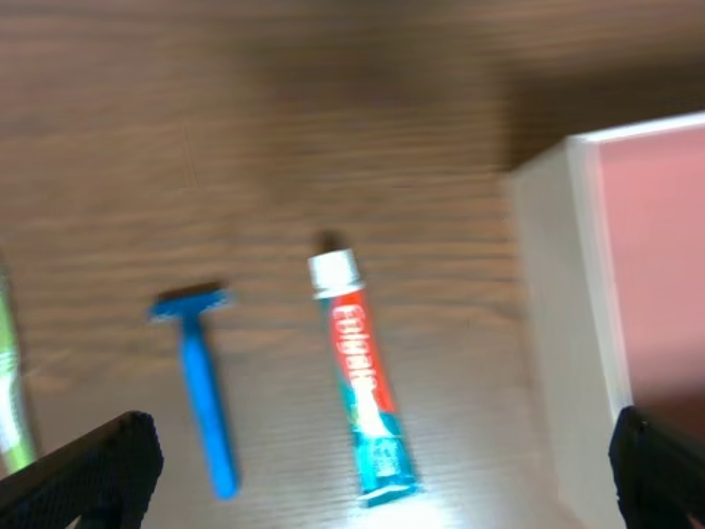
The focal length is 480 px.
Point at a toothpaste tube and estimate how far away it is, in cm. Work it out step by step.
Pixel: (381, 454)
Edge pixels: (337, 251), (390, 500)
Apparent size = sqrt((390 - 337)^2 + (500 - 251)^2) = 255 px
Real size: about 14.5 cm
Distance from the camera = focal length * real size / apparent size = 480 * 14.5 / 255 = 27.3 cm
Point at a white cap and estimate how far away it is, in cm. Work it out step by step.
Pixel: (335, 274)
Edge pixels: (330, 252), (337, 288)
Apparent size = sqrt((337 - 330)^2 + (288 - 252)^2) = 37 px
Real size: about 2.0 cm
Distance from the camera = focal length * real size / apparent size = 480 * 2.0 / 37 = 25.9 cm
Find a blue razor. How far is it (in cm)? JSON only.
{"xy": [185, 303], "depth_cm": 26.2}
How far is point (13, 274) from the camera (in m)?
0.266
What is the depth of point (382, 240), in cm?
27.8
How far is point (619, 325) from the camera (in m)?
0.285
